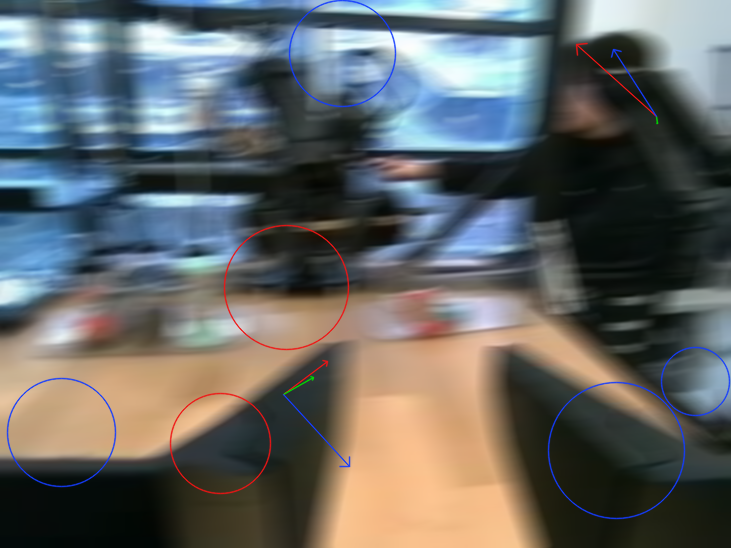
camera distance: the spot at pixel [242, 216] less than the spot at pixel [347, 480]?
no
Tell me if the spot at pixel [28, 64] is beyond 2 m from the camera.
yes
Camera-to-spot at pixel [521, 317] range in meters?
0.66 m
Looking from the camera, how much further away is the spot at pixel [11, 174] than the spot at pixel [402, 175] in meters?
1.70 m
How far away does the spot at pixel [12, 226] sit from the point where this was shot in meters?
3.10 m
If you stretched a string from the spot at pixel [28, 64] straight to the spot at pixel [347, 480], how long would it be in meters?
3.77 m
